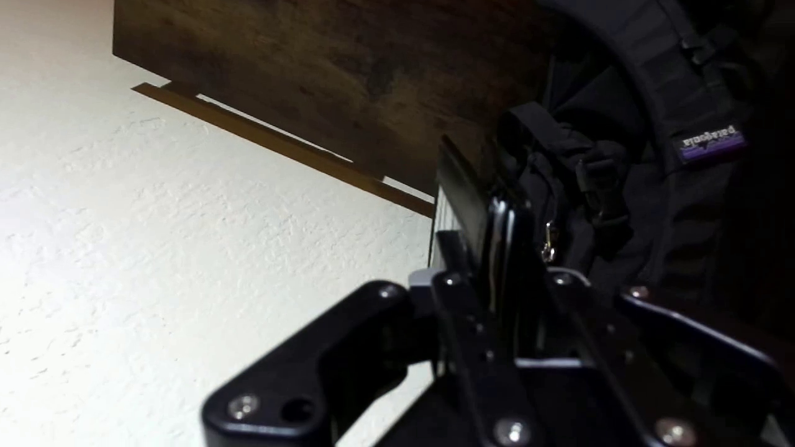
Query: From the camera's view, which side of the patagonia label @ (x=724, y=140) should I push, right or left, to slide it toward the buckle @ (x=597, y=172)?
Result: right
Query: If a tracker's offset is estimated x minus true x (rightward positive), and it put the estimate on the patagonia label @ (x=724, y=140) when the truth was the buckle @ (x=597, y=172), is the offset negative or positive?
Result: positive
